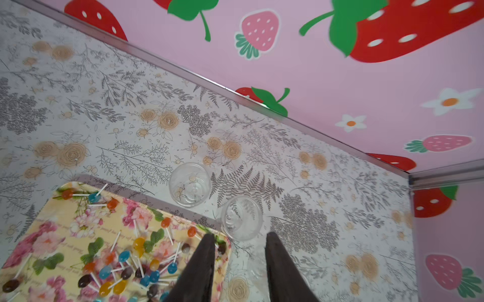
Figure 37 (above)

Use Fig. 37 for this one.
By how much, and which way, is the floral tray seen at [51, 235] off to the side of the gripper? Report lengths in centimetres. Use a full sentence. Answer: The left/right gap between the gripper fingers and the floral tray seen at [51, 235] measures 28.9 centimeters left.
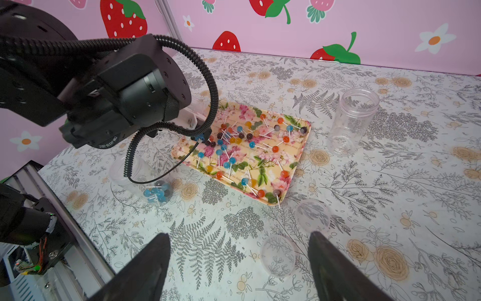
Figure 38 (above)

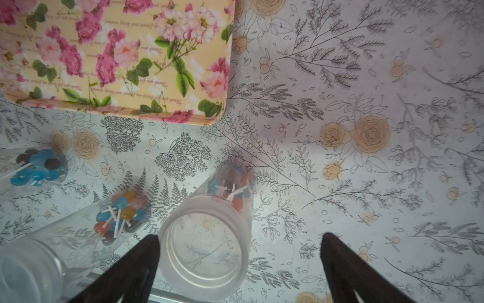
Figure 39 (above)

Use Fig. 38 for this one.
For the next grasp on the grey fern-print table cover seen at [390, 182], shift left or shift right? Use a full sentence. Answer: For alignment with the grey fern-print table cover seen at [390, 182], the direction of travel is right.
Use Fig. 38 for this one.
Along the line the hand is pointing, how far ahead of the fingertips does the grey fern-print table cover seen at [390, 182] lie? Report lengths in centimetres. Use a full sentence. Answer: The remaining forward travel before the fingers are even with the grey fern-print table cover seen at [390, 182] is 18.3 centimeters.
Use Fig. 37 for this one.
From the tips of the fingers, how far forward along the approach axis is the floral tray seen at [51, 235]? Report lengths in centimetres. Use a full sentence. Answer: Moving straight along its axis, the tool tip reaches the level of the floral tray seen at [51, 235] after 11.1 centimeters.
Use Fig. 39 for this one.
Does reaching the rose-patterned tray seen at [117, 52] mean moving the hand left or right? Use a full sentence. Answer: Aligning the TCP with the rose-patterned tray seen at [117, 52] requires a shift to the left.
